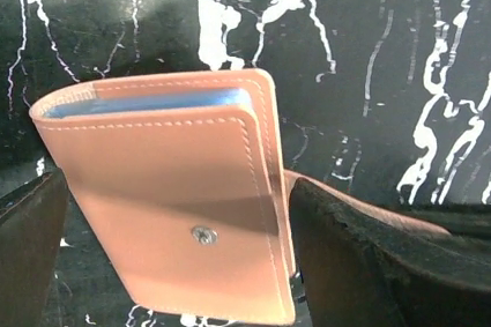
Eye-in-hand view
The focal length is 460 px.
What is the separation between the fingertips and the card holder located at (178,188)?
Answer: 0.2 in
